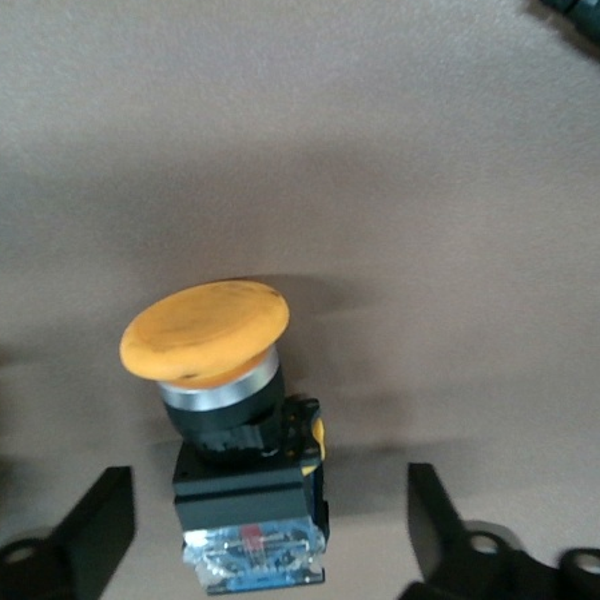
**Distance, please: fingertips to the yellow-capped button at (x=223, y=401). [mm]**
60 millimetres.

